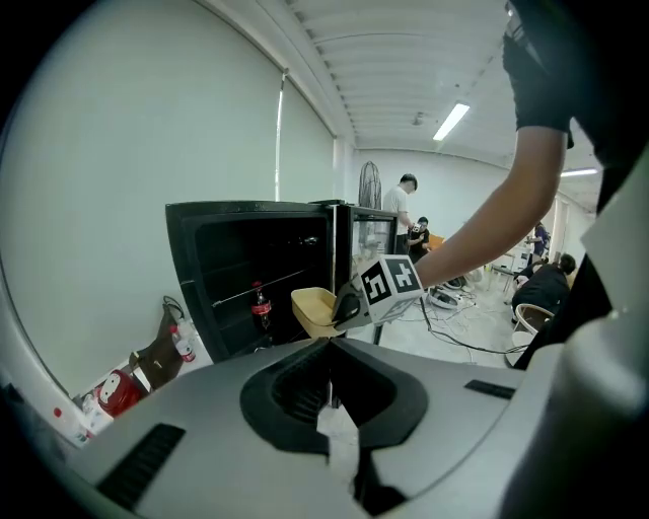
For the spot at pixel x=386, y=342 and the spot at pixel x=305, y=143, which is farther from the camera?
The spot at pixel x=305, y=143, by depth.

which is deeper the spot at pixel x=240, y=168 or the spot at pixel x=316, y=158
The more distant is the spot at pixel x=316, y=158.

which of the spot at pixel x=432, y=168 and the spot at pixel x=317, y=294 does the camera see from farther away
I think the spot at pixel x=432, y=168.

